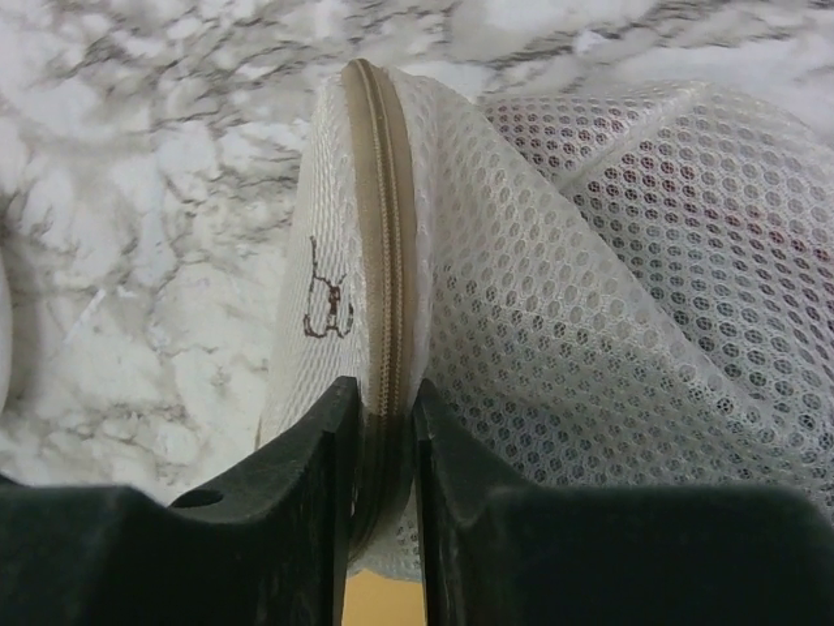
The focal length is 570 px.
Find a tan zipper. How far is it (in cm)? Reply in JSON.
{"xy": [378, 129], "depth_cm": 12.9}
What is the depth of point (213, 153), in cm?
27.6
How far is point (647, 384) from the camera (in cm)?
12.9
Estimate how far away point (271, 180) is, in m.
0.263
